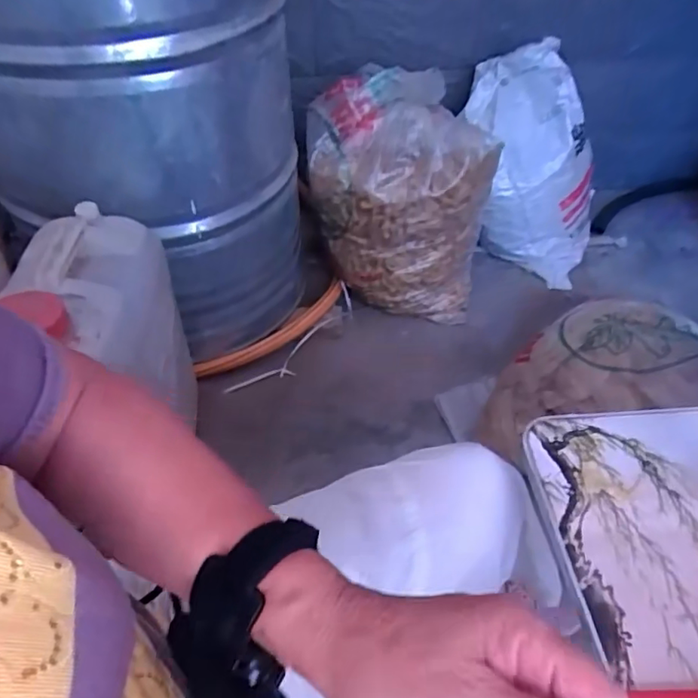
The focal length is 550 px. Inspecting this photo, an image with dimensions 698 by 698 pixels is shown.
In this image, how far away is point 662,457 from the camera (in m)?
0.41

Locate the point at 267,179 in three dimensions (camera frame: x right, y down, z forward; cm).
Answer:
(-15.7, -32.6, 106.2)

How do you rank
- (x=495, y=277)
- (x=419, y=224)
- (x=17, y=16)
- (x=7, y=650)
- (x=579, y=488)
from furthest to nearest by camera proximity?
(x=495, y=277) > (x=419, y=224) > (x=17, y=16) > (x=579, y=488) > (x=7, y=650)

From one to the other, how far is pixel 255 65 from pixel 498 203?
649 mm

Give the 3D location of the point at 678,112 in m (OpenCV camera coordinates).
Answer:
(0.847, -0.608, 1.425)

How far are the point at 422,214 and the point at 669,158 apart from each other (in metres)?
0.91

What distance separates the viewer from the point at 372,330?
1.30m

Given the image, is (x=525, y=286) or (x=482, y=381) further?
(x=525, y=286)

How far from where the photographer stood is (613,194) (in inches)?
65.67

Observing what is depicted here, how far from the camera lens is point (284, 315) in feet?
4.22

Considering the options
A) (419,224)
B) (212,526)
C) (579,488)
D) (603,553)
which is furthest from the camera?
(419,224)

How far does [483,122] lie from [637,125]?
481 millimetres

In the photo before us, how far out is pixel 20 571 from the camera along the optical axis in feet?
0.55

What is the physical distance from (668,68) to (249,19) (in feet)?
3.44

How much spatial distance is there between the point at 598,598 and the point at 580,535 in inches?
1.62

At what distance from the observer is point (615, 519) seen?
0.38 meters

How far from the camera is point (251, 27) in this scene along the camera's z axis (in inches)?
34.77

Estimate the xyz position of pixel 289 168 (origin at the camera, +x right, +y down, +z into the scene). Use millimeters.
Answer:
(-125, -377, 1156)

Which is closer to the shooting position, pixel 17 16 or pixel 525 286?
pixel 17 16

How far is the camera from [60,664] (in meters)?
0.16

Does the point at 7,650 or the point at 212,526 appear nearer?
the point at 7,650

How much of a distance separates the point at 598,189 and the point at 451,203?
0.81 meters

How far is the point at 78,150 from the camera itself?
2.918 feet
